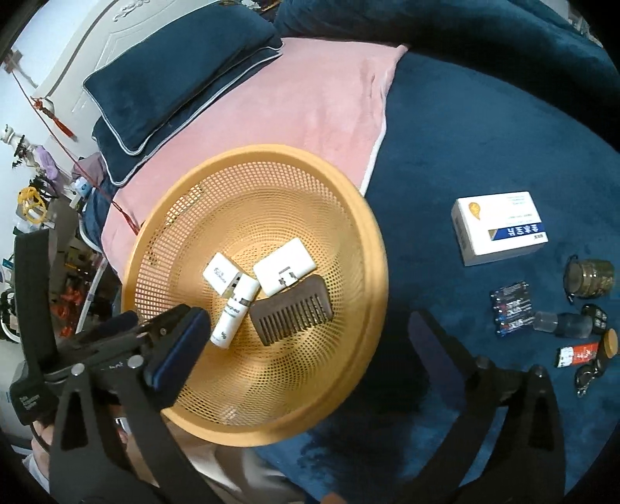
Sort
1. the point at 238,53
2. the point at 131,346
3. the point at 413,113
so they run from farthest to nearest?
the point at 238,53, the point at 413,113, the point at 131,346

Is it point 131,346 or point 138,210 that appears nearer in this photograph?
point 131,346

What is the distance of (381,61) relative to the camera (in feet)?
1.293

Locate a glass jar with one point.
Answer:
(589, 279)

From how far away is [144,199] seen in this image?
0.439m

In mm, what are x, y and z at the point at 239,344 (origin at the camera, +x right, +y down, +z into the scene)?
(-79, 114, 259)

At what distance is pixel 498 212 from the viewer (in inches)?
7.10

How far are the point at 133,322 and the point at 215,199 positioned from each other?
174 mm

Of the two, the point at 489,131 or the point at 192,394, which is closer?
the point at 192,394

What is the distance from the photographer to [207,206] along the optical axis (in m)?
0.279

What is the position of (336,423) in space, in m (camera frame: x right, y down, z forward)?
(0.030, 0.175, 0.190)

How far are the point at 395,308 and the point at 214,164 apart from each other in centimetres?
24.0

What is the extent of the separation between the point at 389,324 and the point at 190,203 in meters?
0.260

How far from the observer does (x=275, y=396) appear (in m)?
0.193

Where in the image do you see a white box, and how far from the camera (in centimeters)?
[500, 229], 17.5 centimeters

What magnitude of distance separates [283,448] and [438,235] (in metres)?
0.293

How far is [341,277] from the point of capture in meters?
0.239

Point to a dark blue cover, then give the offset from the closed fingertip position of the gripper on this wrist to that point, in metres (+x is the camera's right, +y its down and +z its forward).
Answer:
[465,128], offset (0.244, -0.221, 0.144)

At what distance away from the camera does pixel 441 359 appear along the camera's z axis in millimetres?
76

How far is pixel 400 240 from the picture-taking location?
0.245 m
